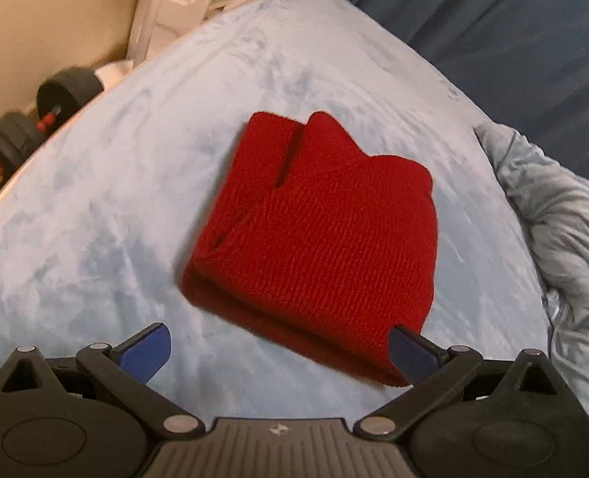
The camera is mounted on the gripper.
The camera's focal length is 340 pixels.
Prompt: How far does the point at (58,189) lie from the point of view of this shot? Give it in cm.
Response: Depth: 26.2cm.

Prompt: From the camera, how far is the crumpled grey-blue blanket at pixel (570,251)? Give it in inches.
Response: Its depth is about 26.2in.

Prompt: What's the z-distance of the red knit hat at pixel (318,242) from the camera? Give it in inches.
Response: I'd estimate 11.5in.

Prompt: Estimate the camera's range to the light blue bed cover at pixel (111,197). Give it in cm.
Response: Roughly 28.8cm from the viewpoint.

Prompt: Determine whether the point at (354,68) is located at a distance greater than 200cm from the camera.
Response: no

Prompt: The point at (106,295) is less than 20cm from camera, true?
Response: no

